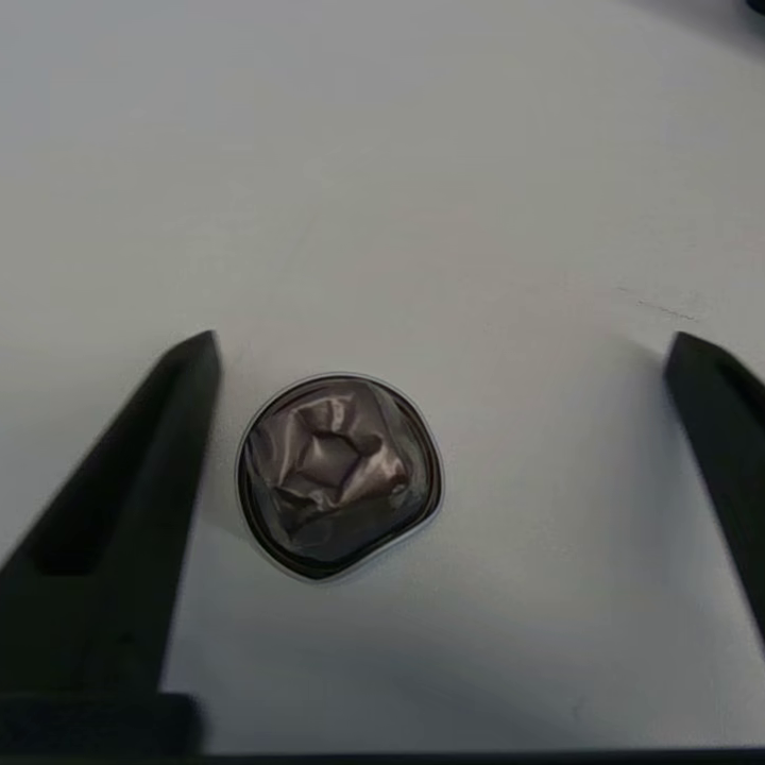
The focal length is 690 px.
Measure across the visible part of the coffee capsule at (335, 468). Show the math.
Actual size ~ 3.6 cm
Edge pixels: (248, 523), (419, 415)
Size in the image = sqrt((419 - 248)**2 + (523 - 415)**2) = 202 px
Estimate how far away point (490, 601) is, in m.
0.12
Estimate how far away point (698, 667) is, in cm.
11.7
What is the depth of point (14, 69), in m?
0.14
